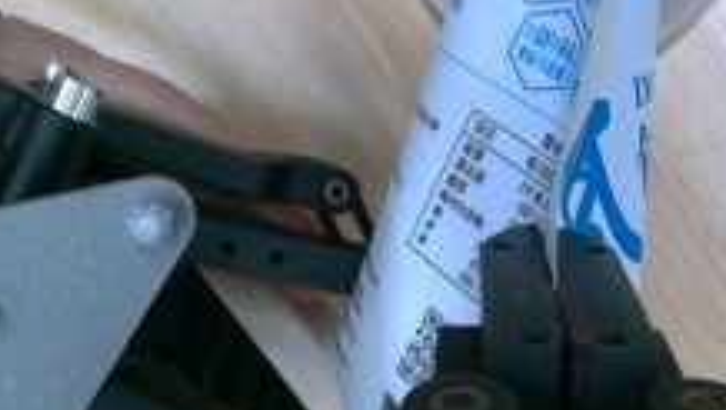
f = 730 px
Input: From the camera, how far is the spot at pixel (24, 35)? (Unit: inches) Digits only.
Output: 7.3
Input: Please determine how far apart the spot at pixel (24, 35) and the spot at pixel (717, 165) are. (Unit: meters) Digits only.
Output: 0.205
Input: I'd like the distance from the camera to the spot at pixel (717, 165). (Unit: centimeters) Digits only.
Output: 23.3
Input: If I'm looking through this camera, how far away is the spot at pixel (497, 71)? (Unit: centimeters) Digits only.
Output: 12.1
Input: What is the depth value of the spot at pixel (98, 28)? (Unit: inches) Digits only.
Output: 10.9
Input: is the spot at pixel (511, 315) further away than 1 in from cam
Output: yes
